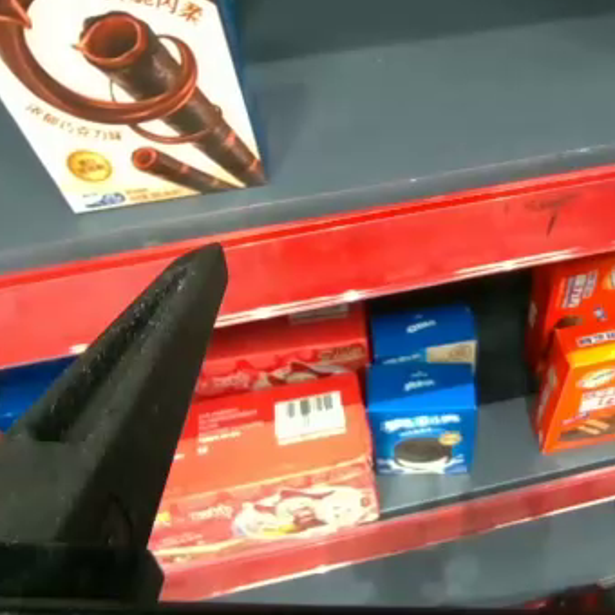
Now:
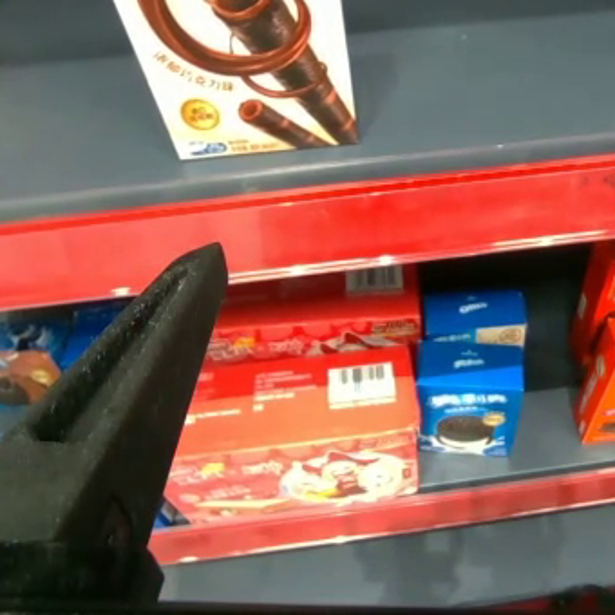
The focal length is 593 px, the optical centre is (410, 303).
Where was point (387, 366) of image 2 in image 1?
[336, 395]
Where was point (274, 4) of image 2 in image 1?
[152, 48]
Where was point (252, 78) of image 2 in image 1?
[140, 126]
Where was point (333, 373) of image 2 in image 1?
[280, 407]
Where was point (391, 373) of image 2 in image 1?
[340, 402]
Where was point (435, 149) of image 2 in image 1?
[348, 185]
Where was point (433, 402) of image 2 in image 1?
[386, 427]
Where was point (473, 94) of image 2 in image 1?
[387, 122]
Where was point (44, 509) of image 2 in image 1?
on the gripper
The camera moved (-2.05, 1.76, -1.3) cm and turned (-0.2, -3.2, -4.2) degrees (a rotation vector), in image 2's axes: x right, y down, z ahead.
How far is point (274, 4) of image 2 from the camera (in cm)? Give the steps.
Same point in image 1: (152, 48)
Lens distortion: small
Corrected for the turn = (152, 48) rotated by (0.2, 3.2, 4.2) degrees = (209, 34)
Disparity in x = 209 - 274 = -65 px
Pixels from centre = 209 - 410 = -201 px
Depth = (focal length * move right - pixels from centre * move ahead) / disparity = (593 * (-2.05) - (-201) * (-1.3)) / (-65) = (-1215.65 - 261.3) / (-65) = -1476.95 / (-65) = 22.7 cm
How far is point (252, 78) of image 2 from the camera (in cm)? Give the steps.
Same point in image 1: (140, 126)
Lens distortion: small
Corrected for the turn = (140, 126) rotated by (0.2, 3.2, 4.2) degrees = (192, 110)
Disparity in x = 192 - 252 = -60 px
Pixels from centre = 192 - 410 = -218 px
Depth = (focal length * move right - pixels from centre * move ahead) / disparity = (593 * (-2.05) - (-218) * (-1.3)) / (-60) = (-1215.65 - 283.4) / (-60) = -1499.05 / (-60) = 25.0 cm
